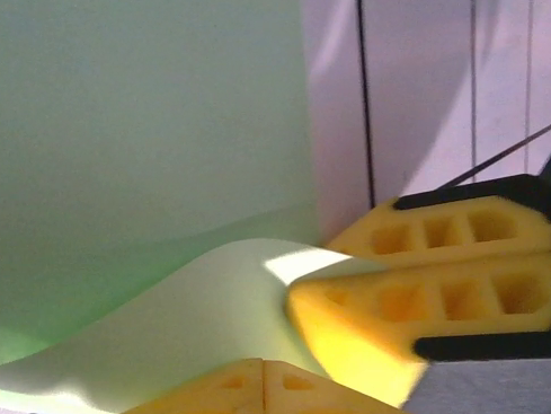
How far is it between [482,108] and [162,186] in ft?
0.643

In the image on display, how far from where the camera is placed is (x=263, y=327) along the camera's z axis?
0.373 ft

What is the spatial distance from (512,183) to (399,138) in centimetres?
5.1

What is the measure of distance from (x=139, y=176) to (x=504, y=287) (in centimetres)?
8.5

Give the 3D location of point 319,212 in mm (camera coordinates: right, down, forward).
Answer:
(13, 2, 133)

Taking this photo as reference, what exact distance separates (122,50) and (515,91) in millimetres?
258

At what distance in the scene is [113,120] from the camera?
82mm

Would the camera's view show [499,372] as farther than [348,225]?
No

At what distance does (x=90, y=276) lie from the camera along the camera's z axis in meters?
0.080

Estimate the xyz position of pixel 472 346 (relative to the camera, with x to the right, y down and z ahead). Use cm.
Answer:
(4.0, 2.8, 9.2)

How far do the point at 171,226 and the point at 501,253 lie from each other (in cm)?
7.7

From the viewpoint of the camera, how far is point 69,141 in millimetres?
76

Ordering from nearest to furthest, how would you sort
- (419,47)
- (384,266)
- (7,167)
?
(7,167), (384,266), (419,47)

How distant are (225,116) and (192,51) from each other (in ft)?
0.053

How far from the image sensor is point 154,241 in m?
0.091

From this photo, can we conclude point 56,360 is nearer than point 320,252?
Yes

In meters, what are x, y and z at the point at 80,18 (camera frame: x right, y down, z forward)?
(-0.034, -0.033, 0.076)

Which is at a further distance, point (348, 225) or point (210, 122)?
point (348, 225)

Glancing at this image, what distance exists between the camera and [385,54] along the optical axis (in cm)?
15.5

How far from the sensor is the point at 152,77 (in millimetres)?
88

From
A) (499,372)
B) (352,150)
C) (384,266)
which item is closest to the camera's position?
(499,372)

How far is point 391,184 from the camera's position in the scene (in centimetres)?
16.5

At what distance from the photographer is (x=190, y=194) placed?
9.7cm
